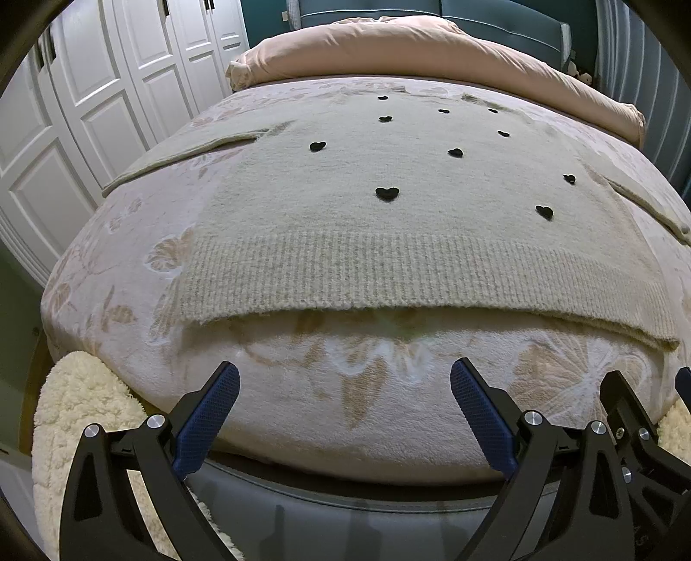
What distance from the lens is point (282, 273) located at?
6.97 inches

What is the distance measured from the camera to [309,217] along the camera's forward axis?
20.4cm

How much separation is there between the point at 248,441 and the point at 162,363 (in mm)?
86

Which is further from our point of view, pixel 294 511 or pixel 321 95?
pixel 321 95

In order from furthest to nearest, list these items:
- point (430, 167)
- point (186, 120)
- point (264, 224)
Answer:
1. point (186, 120)
2. point (430, 167)
3. point (264, 224)

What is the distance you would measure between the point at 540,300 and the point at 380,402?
0.12 meters

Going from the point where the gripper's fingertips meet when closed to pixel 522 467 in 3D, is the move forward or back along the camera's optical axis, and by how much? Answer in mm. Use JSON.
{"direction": "back", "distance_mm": 85}

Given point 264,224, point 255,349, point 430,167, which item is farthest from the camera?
point 430,167

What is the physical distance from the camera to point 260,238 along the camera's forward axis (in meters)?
0.20

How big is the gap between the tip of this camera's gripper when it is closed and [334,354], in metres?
0.02

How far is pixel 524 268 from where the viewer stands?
0.530ft

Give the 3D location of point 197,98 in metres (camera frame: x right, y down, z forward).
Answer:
(-0.835, -1.065, 1.024)

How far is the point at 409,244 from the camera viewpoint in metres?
0.18

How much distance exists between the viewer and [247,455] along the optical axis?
0.437 ft

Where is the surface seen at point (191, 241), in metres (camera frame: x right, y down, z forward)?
(-0.144, -0.045, 0.214)

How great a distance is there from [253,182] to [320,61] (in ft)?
2.22

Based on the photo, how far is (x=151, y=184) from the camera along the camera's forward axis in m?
0.31

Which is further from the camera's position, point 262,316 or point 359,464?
point 262,316

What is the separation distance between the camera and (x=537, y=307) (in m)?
0.14

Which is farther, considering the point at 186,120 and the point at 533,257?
the point at 186,120

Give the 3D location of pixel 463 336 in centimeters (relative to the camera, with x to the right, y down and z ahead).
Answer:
(7.0, 2.9, 15.0)

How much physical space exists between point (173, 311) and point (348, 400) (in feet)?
0.48

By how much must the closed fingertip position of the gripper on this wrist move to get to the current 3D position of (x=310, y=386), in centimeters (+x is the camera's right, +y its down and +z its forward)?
(-2.1, 1.9, 1.2)

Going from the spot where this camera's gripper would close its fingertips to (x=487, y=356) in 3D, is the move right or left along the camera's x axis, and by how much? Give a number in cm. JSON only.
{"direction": "right", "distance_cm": 8.4}

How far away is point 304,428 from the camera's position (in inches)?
5.18

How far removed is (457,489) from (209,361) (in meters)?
0.17
